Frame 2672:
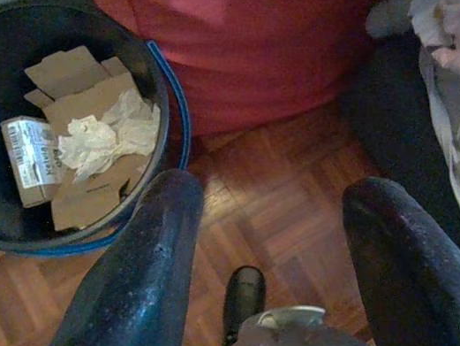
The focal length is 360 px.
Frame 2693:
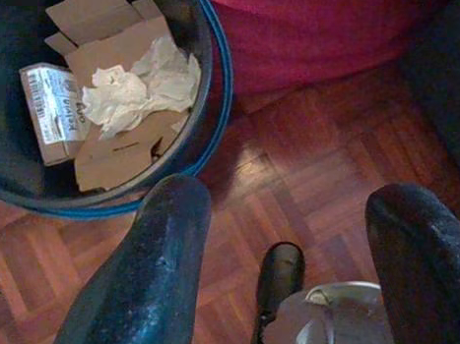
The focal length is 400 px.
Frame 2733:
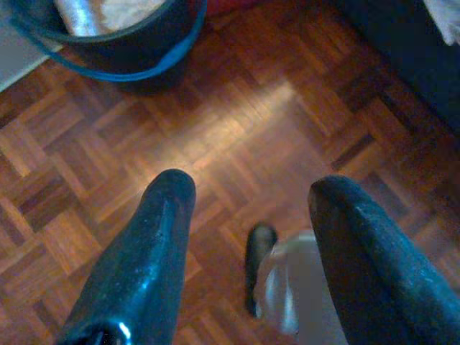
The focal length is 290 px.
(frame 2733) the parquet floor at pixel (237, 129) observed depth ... 665 millimeters
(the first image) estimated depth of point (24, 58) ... 488 millimeters
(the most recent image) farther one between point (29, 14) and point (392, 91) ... Point (392, 91)
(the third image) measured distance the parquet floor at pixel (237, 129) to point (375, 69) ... 357 millimeters
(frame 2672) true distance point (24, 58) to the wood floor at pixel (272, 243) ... 483 millimeters
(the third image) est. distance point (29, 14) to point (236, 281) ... 622 millimeters
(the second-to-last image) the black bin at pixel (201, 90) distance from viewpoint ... 391 millimeters
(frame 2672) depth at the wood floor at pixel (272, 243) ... 649 millimeters
